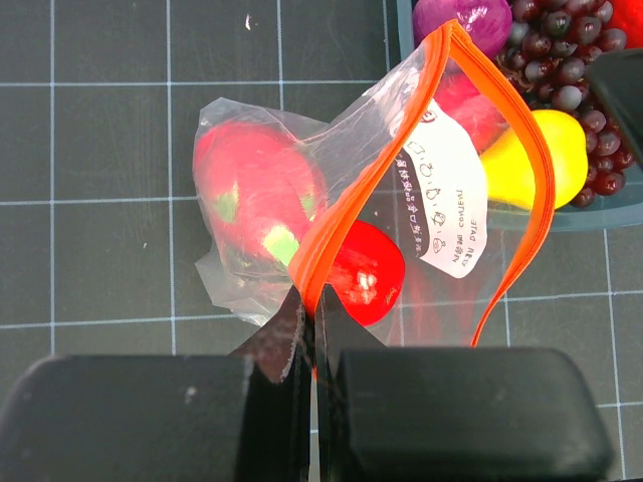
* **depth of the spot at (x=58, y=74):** 14 inches
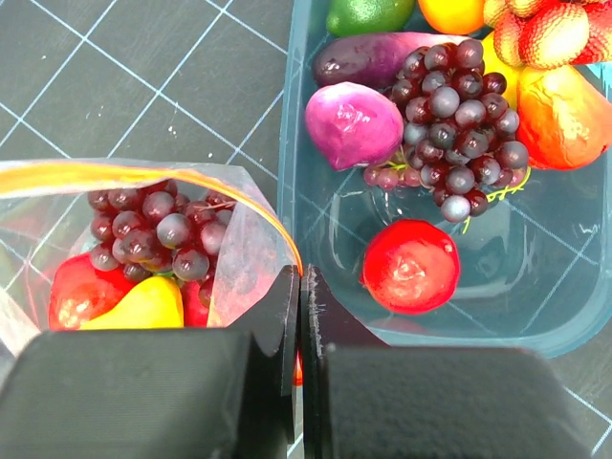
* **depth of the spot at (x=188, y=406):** 1 inch
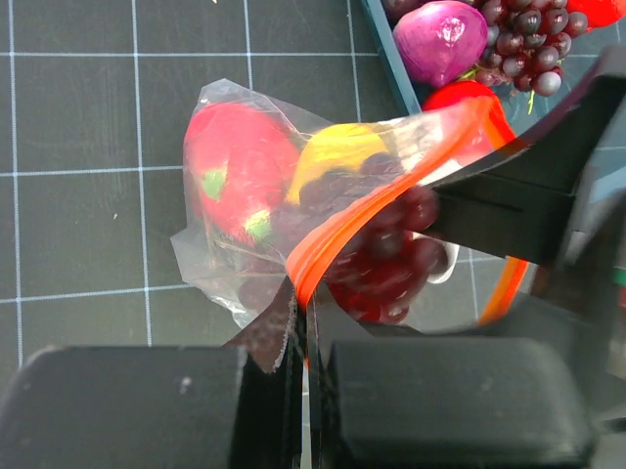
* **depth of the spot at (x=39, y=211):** 13 inches
